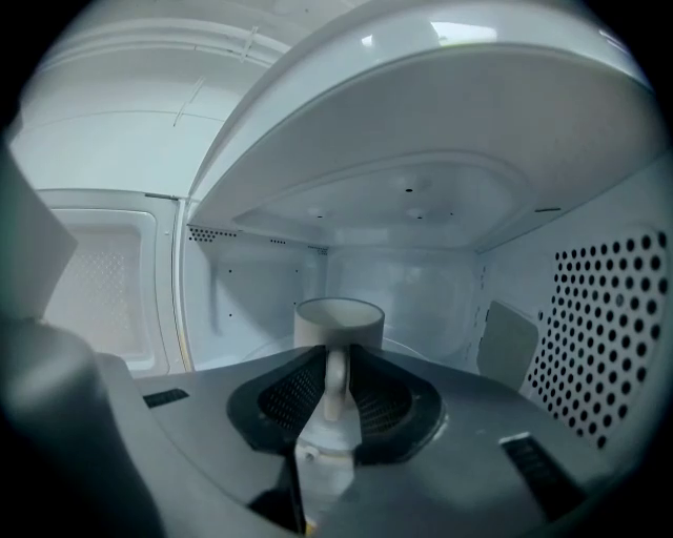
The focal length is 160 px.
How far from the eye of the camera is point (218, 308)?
179 millimetres

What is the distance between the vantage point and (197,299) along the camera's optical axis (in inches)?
5.99

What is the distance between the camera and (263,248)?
235mm

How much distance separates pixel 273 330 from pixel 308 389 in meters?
0.213

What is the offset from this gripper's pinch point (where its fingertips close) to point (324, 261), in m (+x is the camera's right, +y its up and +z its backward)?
(-0.025, 0.069, -0.269)

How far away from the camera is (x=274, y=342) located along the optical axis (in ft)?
0.846

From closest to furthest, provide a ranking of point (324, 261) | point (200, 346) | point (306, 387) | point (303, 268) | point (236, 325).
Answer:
1. point (306, 387)
2. point (200, 346)
3. point (236, 325)
4. point (303, 268)
5. point (324, 261)

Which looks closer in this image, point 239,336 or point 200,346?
point 200,346

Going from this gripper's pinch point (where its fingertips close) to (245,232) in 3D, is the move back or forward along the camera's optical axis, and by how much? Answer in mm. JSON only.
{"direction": "forward", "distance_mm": 91}

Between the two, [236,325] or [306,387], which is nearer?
[306,387]

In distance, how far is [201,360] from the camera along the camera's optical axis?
0.496ft

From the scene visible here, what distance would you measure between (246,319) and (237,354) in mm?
55

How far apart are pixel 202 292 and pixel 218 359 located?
0.321ft

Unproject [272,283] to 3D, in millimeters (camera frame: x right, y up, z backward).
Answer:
(-112, -27, -262)

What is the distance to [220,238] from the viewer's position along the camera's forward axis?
0.172m

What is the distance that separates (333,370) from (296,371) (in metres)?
0.036

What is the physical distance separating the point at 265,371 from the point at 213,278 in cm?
16.5

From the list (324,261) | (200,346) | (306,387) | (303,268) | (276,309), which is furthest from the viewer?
(324,261)

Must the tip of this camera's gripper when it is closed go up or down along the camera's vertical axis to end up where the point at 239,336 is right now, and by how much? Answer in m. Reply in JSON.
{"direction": "down", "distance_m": 0.050}

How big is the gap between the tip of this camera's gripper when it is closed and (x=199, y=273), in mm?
170

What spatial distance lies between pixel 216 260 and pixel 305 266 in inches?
7.10

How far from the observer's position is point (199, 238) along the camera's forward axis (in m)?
0.149

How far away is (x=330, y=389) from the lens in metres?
0.096

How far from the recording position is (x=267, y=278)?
0.824 ft

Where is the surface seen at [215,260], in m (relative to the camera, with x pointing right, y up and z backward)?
(-0.153, 0.010, -0.170)

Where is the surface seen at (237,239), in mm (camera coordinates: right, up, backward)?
(-136, 39, -192)
